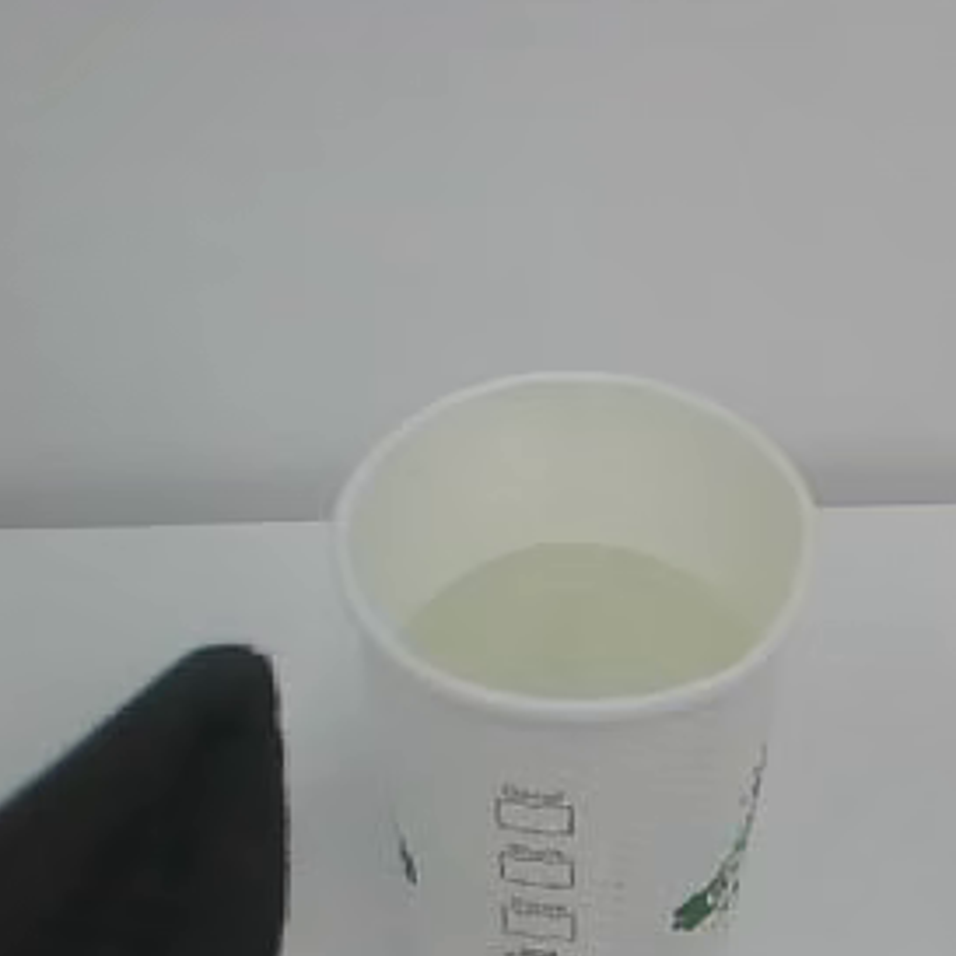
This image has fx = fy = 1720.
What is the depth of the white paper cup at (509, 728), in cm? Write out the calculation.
True span ≈ 6.4 cm
Endpoints: (370, 698), (756, 782)
Span in the image = √((756 - 370)² + (782 - 698)²) = 395 px
Distance from the camera = focal length · true span / span in the image = 1720 · 6.4 / 395 = 27.9 cm
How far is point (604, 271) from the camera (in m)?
0.454
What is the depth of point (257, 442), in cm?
47.4
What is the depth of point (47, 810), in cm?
9.4
